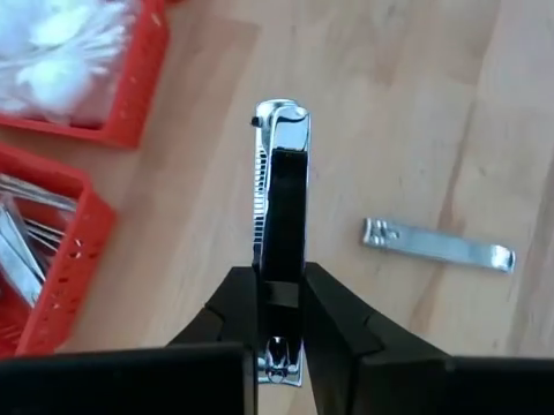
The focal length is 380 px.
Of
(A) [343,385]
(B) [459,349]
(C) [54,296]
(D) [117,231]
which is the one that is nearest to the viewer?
(A) [343,385]

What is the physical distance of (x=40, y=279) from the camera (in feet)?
0.75

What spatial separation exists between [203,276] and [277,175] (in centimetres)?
14.8

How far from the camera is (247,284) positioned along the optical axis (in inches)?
3.43

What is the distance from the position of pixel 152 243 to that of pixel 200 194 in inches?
1.74

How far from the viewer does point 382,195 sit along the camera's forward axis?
0.746ft

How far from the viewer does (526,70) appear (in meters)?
0.23

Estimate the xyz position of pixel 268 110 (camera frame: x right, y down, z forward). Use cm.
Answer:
(-0.2, -2.5, 9.7)

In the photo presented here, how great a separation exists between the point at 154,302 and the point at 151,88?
139mm

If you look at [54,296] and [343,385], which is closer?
[343,385]

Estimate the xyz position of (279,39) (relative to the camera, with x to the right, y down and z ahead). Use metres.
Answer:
(0.001, -0.111, 0.249)

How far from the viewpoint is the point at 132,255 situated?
0.23 metres

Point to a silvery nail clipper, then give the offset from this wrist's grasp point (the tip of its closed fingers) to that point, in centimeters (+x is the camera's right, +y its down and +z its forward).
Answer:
(279, 173), offset (0.0, -2.9, -1.4)

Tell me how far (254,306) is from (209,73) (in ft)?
0.69

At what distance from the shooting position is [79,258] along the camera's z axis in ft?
0.65

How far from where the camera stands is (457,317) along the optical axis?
0.21 m

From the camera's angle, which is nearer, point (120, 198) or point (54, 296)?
point (54, 296)

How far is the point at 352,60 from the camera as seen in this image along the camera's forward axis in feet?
0.79
